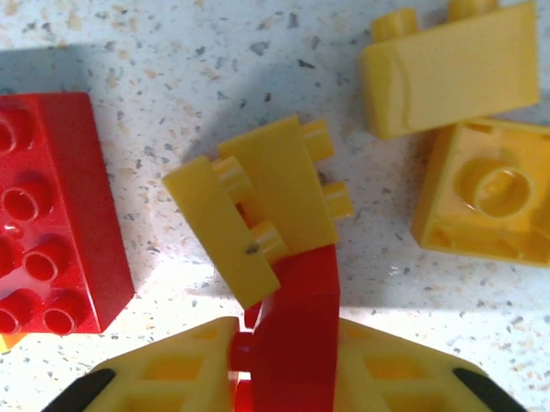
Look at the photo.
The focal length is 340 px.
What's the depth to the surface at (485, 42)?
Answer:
0.064 metres
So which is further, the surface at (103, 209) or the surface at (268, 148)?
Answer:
the surface at (103, 209)
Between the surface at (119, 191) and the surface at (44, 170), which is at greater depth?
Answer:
the surface at (119, 191)
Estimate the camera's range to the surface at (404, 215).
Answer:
0.092 metres
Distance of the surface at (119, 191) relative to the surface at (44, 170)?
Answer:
0.023 metres
